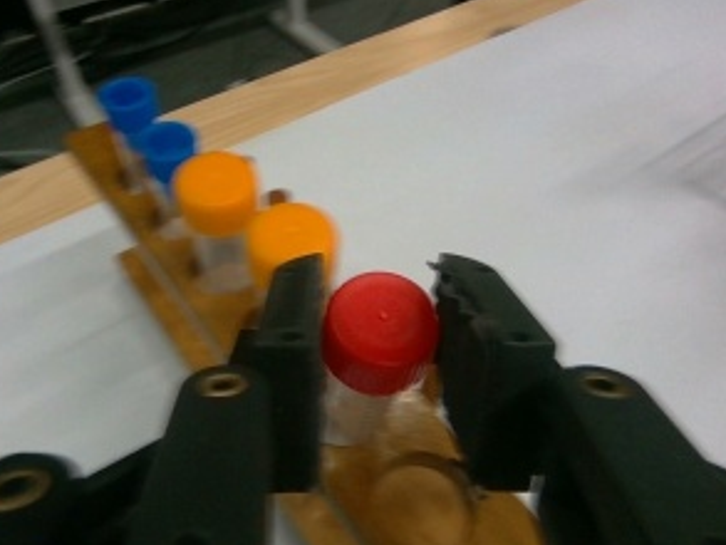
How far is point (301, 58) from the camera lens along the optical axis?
5.649 ft

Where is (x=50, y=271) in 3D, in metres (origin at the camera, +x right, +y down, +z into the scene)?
(-0.167, -0.001, 0.277)

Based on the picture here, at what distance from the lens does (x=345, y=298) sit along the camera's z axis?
8.9 cm

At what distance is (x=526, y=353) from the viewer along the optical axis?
0.073 meters

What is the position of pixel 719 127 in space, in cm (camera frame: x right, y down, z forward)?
(24.1, -9.8, 38.0)

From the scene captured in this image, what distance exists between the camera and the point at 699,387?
0.243 metres

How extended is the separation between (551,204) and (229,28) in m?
1.836

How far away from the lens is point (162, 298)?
9.69 inches

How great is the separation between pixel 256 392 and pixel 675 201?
33.0 centimetres

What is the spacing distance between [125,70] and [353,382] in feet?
6.140

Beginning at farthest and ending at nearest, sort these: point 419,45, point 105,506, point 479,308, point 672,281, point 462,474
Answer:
point 419,45 > point 672,281 > point 462,474 > point 479,308 > point 105,506

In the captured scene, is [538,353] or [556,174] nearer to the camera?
[538,353]

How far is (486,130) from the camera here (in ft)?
1.224

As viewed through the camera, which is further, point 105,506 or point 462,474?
point 462,474

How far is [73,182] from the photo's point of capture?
357mm

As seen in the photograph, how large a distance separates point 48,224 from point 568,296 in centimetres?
28.9

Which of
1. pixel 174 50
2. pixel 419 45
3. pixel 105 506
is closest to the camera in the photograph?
pixel 105 506

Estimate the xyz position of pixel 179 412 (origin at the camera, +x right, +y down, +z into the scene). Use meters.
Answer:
(-0.022, 0.017, 0.063)

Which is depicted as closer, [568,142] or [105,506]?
[105,506]

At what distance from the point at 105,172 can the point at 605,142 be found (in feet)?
1.019

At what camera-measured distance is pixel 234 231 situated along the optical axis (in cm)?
13.6

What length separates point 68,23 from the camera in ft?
5.806

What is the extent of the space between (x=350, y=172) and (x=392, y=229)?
0.185ft
